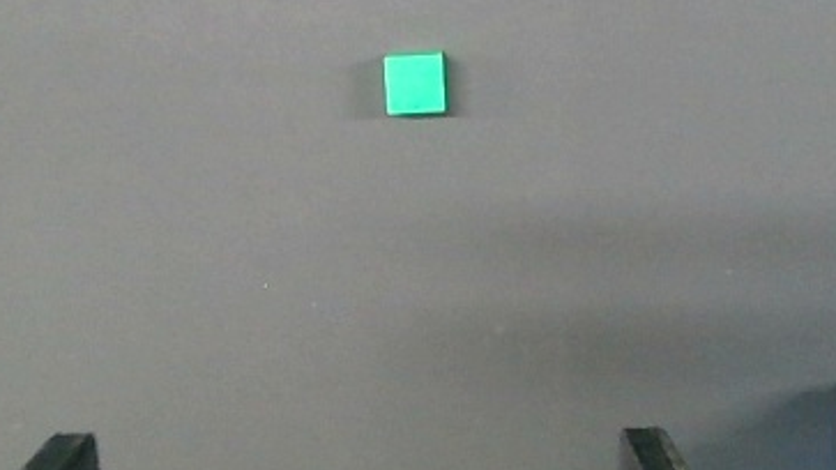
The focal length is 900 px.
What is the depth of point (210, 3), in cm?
56.8
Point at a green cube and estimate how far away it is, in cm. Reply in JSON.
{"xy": [413, 84], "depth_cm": 55.2}
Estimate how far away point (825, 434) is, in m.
0.604
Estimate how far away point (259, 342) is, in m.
0.602
